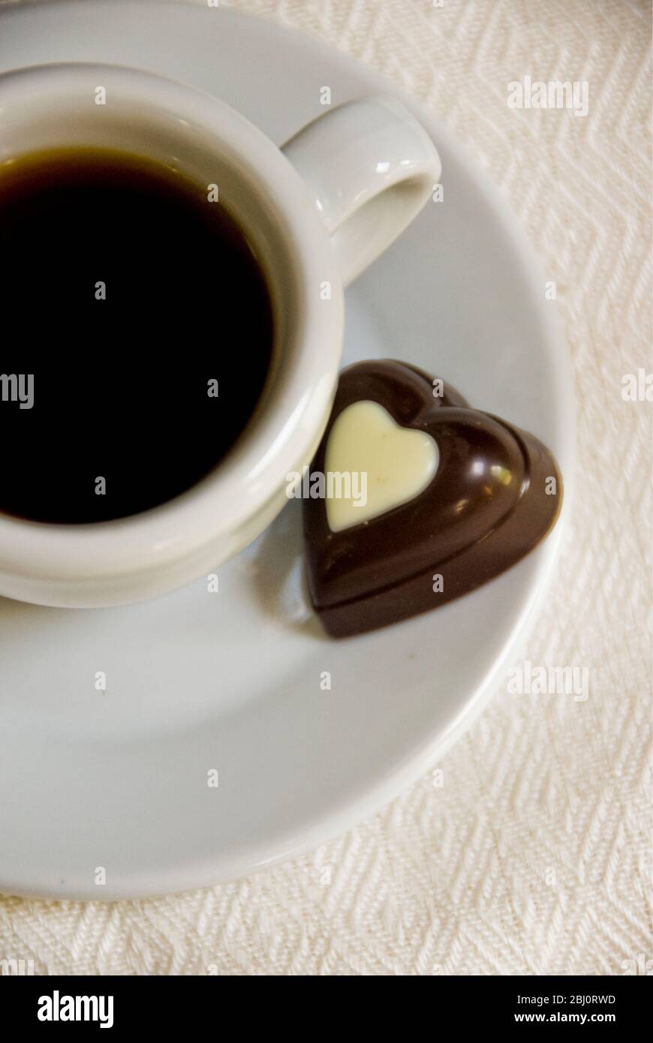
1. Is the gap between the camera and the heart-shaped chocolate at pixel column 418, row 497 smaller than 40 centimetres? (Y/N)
Y.
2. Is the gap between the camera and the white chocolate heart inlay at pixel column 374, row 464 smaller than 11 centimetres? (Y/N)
N.
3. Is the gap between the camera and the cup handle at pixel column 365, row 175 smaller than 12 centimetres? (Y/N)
N.
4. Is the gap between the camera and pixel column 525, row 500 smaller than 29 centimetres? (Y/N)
Y.
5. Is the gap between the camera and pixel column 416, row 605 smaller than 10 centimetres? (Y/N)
N.
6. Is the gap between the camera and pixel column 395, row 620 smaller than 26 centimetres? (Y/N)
Y.
